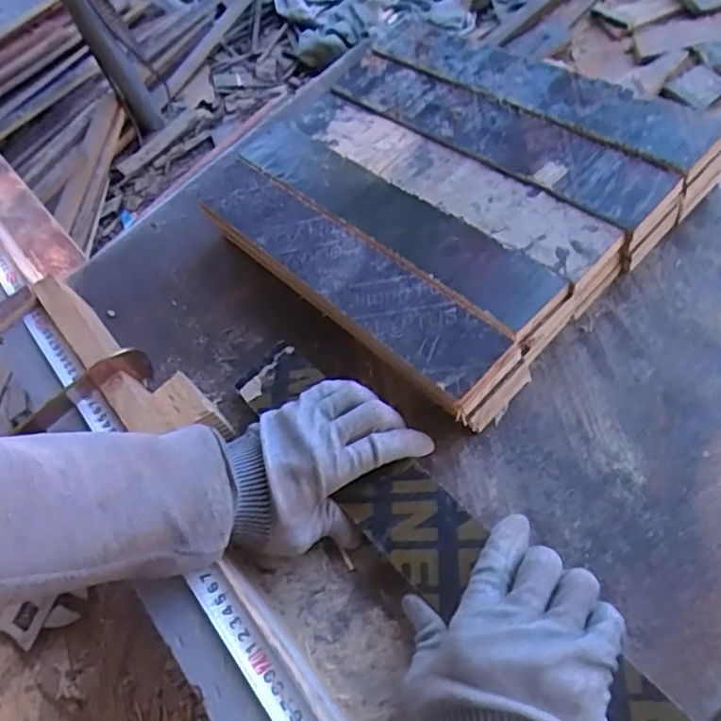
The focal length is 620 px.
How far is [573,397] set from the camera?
47.4 cm

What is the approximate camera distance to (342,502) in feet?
1.497

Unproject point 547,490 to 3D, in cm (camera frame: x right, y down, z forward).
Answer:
(13.4, 9.3, 44.6)

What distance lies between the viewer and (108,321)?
2.160 feet

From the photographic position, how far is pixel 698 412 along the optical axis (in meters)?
0.442

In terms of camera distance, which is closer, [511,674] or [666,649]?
[511,674]

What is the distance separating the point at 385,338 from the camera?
1.577ft

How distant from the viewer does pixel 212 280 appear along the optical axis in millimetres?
655

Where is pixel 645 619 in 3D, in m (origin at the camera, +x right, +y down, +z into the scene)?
(0.178, 0.162, 0.389)

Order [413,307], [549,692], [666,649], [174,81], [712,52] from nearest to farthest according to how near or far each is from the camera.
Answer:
[549,692], [666,649], [413,307], [712,52], [174,81]

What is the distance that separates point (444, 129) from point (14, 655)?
636mm

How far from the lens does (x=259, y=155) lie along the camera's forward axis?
64.8 centimetres

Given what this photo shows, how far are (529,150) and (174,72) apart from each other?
1.729m

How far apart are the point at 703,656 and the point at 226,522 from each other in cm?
30.5

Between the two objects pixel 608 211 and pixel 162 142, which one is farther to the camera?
pixel 162 142

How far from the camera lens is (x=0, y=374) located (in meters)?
1.721

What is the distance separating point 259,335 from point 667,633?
0.410 meters

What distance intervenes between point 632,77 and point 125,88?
1.586m

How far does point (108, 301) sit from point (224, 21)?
1630mm

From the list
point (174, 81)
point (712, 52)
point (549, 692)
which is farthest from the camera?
point (174, 81)

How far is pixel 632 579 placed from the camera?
1.320 ft

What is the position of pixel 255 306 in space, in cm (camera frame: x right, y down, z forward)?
(-10.6, -5.4, 62.3)

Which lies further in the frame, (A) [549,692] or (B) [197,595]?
(B) [197,595]
